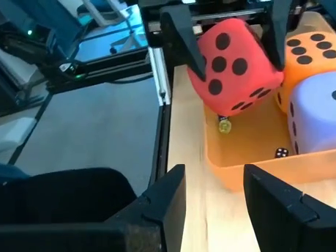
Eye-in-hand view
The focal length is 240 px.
Quick check: fingertips to the orange die seen at <320, 59>, along the approach axis, how far?
a: 8 cm
b: 18 cm
b: 18 cm
Estimate the distance from the camera to the orange tray seen at <309, 165>.
a: 216 cm
b: 48 cm
c: 102 cm
d: 23 cm
d: 23 cm
sideways and vertical correction to aim the gripper at the orange die seen at <320, 59>?
a: left: 13 cm / up: 4 cm
b: left: 13 cm / down: 4 cm
c: right: 13 cm / up: 4 cm
d: right: 13 cm / down: 4 cm
c: right: 13 cm / up: 4 cm
